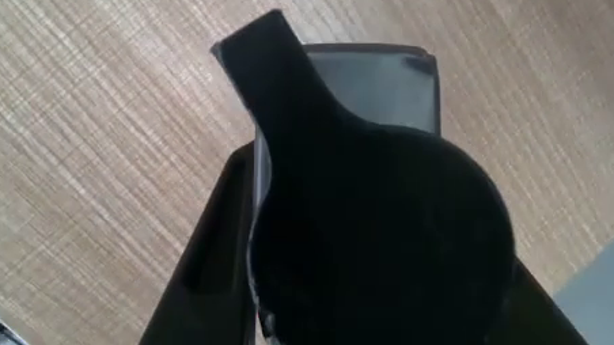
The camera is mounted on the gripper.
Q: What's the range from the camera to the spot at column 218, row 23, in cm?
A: About 18.4 cm.
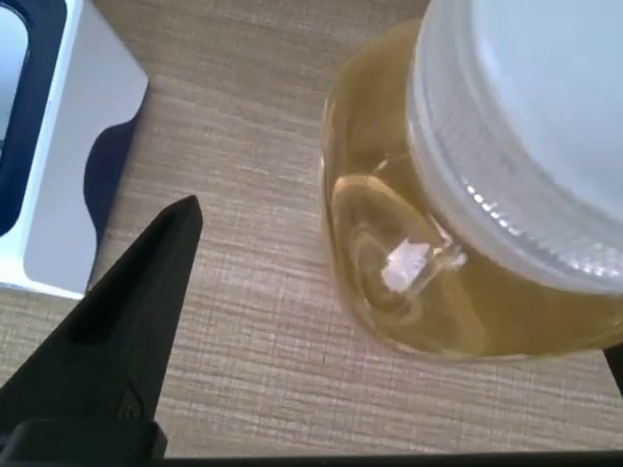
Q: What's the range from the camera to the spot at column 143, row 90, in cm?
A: About 20.1 cm.
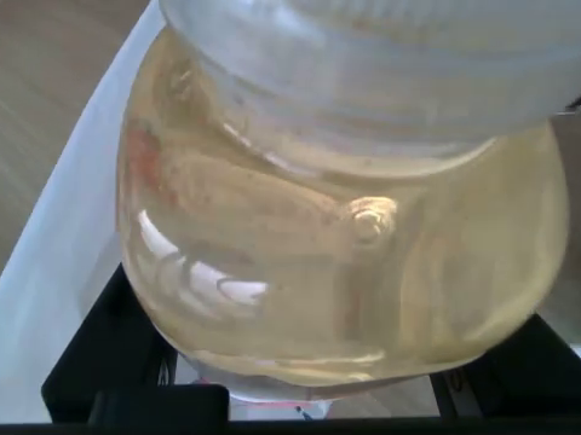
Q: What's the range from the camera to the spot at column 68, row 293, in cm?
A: About 21.3 cm.
